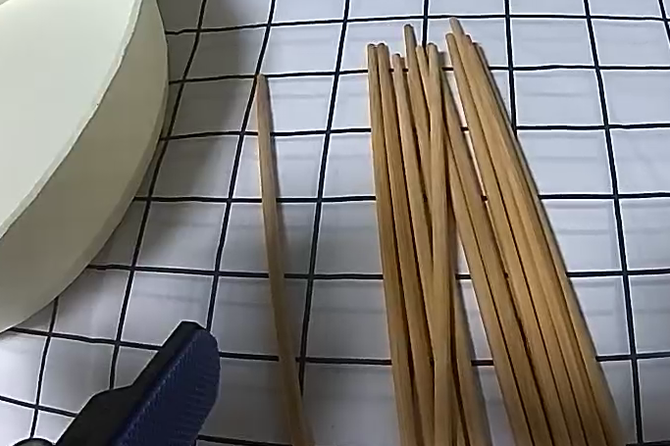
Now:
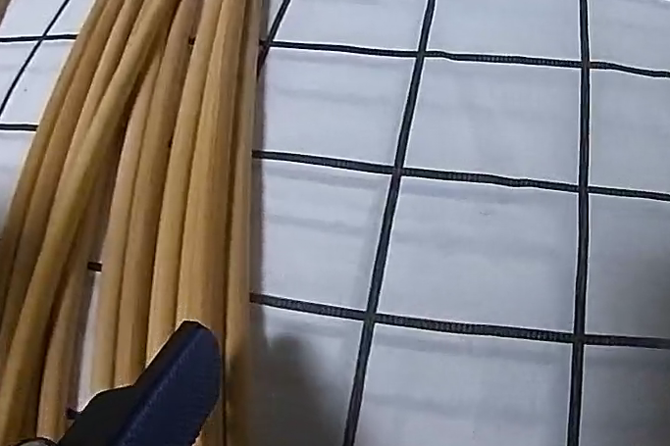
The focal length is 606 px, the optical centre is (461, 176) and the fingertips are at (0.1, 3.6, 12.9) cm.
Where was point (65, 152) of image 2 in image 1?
[405, 213]
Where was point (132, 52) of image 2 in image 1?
[431, 143]
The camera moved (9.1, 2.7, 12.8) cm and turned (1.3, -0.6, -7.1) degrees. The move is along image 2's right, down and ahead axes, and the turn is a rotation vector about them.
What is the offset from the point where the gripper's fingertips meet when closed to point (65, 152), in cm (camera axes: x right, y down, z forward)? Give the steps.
Same point in image 1: (405, 213)
Lens distortion: too large to triangulate
Depth by eye ≈ 15.0 cm
Right of the camera ≈ -11.6 cm
Down from the camera ≈ -0.7 cm
Offset = (right, down, depth) - fingertips = (-11.6, -0.7, 15.0) - (0.1, 3.6, 12.9) = (-11.7, -4.3, 2.1) cm
Between the fingers? no
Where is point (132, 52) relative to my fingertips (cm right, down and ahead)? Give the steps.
Same point in image 1: (431, 143)
Lens distortion: too large to triangulate
Depth by eye ≈ 16.4 cm
Right of the camera ≈ -10.1 cm
Down from the camera ≈ -3.8 cm
Offset = (right, down, depth) - fingertips = (-10.1, -3.8, 16.4) - (0.1, 3.6, 12.9) = (-10.2, -7.4, 3.5) cm
Between the fingers? no
